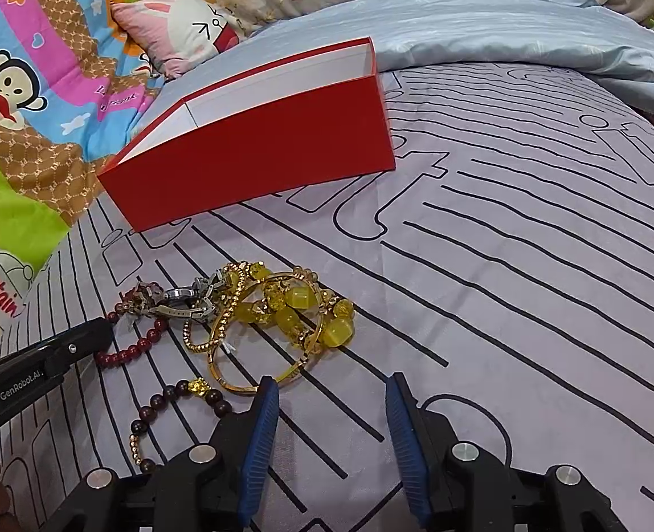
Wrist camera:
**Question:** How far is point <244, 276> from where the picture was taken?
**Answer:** Roughly 17.4 cm

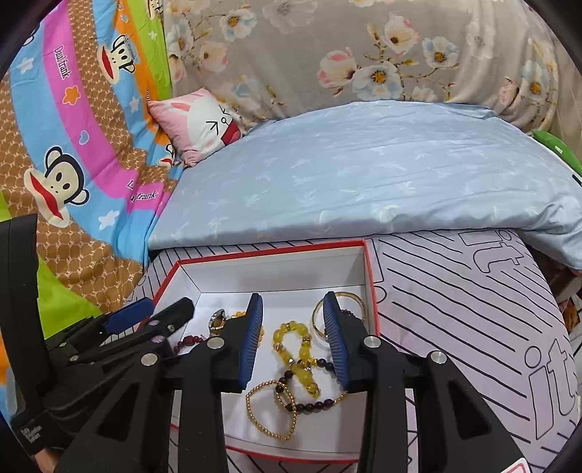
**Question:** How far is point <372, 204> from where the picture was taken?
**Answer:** Roughly 29.3 cm

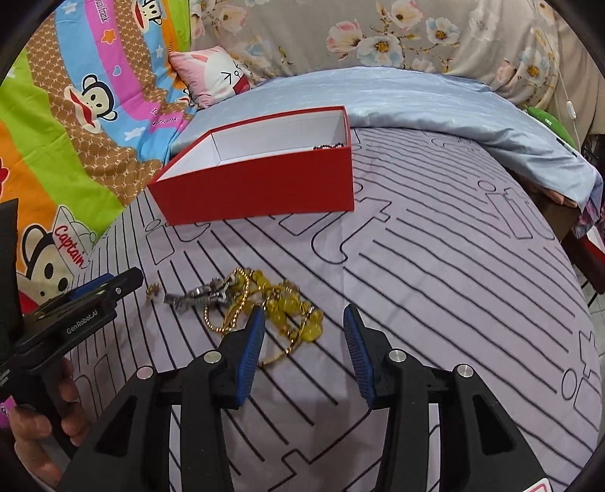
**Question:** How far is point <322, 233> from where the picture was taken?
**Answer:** Roughly 20.7 cm

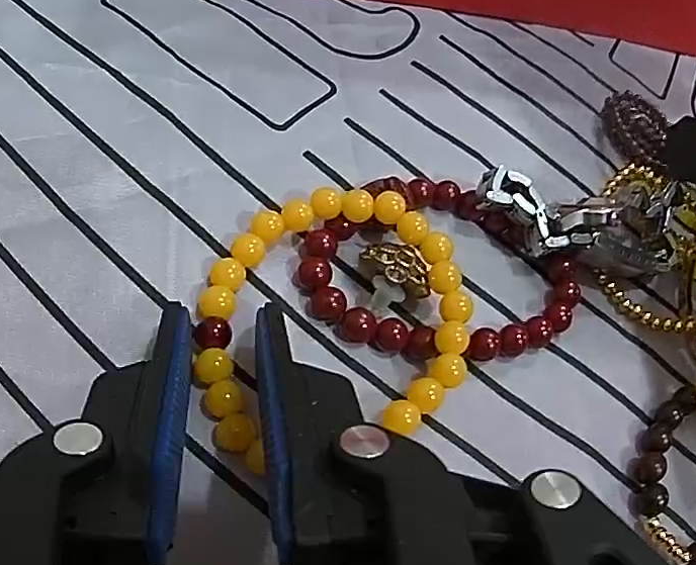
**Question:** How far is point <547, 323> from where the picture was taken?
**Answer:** Roughly 14.6 cm

